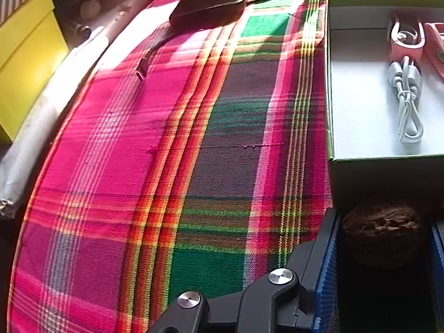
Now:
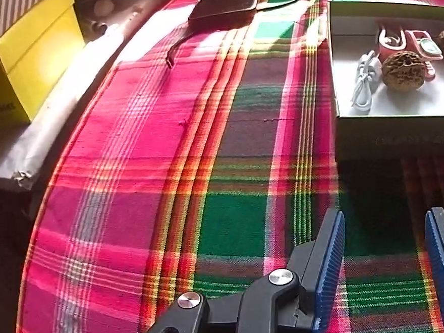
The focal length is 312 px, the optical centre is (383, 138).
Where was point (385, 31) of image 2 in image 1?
[399, 24]
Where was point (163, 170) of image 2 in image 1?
[128, 212]
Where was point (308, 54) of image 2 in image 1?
[303, 55]
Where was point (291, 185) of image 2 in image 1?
[274, 240]
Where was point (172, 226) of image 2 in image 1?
[138, 285]
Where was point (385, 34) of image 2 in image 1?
[399, 27]
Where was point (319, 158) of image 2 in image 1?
[310, 201]
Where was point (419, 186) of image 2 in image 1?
hidden
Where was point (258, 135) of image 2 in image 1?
[235, 169]
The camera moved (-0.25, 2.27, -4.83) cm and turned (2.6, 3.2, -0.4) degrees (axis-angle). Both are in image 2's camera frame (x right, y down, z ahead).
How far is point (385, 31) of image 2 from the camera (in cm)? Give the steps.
Same point in image 1: (399, 24)
Lens distortion: too large to triangulate
Estimated depth: about 25.2 cm
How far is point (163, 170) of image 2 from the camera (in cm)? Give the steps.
Same point in image 1: (128, 212)
Lens distortion: too large to triangulate
Estimated depth: about 15.5 cm
